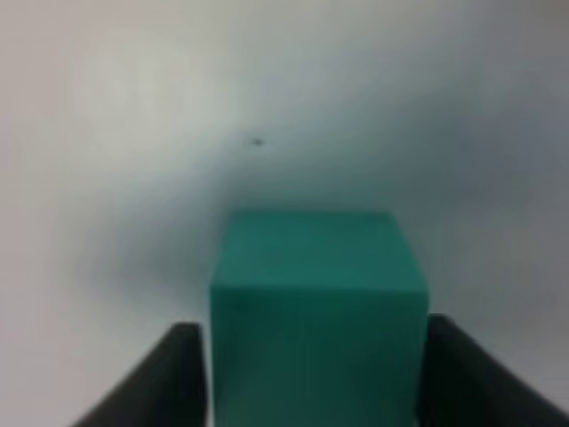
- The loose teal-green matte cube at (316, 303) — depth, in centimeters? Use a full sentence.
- The depth of the loose teal-green matte cube at (316, 303) is 10.3 centimeters.
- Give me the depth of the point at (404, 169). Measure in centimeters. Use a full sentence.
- The range from the camera to the point at (404, 169) is 12.1 centimeters.
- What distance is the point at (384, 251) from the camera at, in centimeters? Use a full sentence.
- The depth of the point at (384, 251) is 11.4 centimeters.
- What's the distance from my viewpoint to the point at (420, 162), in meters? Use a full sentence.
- From the lens, the point at (420, 162) is about 0.121 meters away.
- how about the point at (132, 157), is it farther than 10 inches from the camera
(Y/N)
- N
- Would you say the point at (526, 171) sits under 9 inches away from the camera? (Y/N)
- Y
